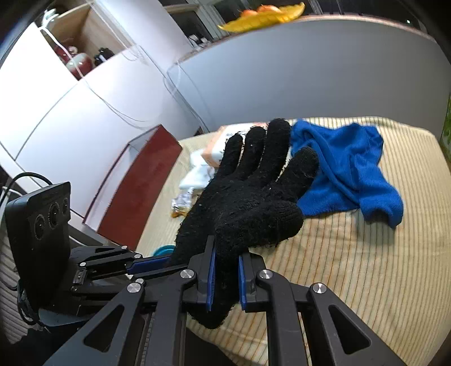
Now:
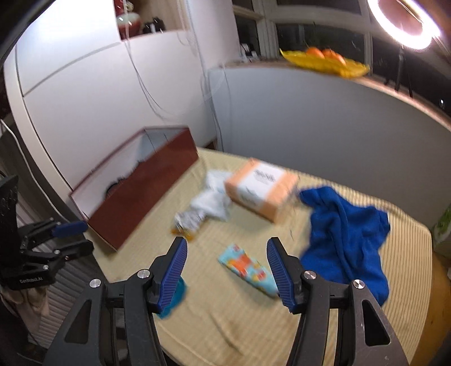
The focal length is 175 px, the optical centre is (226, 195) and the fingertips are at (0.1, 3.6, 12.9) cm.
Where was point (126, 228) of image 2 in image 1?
[135, 229]
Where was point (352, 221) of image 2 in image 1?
[337, 144]
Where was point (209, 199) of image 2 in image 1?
[194, 175]
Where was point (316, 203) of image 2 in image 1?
[293, 140]
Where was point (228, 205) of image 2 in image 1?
[213, 174]
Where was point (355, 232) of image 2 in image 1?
[344, 153]
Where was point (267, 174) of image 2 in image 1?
[236, 132]
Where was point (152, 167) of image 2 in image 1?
[146, 172]
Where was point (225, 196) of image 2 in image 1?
[209, 167]
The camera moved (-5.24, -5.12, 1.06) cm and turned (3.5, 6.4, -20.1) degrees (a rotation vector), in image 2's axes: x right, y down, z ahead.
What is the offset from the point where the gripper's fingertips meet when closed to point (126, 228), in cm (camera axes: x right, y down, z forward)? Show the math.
Match in image 1: (135, 229)
Lens distortion: noticeable, but triangulation still works here
With the camera's turn undone = (135, 229) rotated by (-3.5, -6.4, 20.1) degrees = (99, 203)
Parallax in x = 99 − 126 = -27 px
Pixels from centre = 99 − 226 = -127 px
Depth = (focal length × move right − pixels from centre × move ahead) ÷ parallax = (175 × (-5.24) − (-127) × 1.06) ÷ (-27) = (-917 − (-134.62)) ÷ (-27) = -782.38 ÷ (-27) = 29.0 cm
Right of the camera ≈ -19.2 cm
Down from the camera ≈ 6.4 cm
Offset = (right, down, depth) − fingertips = (-19.2, 6.4, 29.0) − (0.1, 3.6, 12.9) = (-19.3, 2.8, 16.1) cm
Would the fingertips close on that exact spot? no
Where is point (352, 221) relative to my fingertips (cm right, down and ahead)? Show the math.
Match in image 1: (337, 144)
Lens distortion: too large to triangulate
Depth by eye ≈ 24.8 cm
Right of the camera ≈ 22.4 cm
Down from the camera ≈ 4.7 cm
Offset = (right, down, depth) − fingertips = (22.4, 4.7, 24.8) − (0.1, 3.6, 12.9) = (22.3, 1.1, 11.9) cm
Would the fingertips close on that exact spot? no
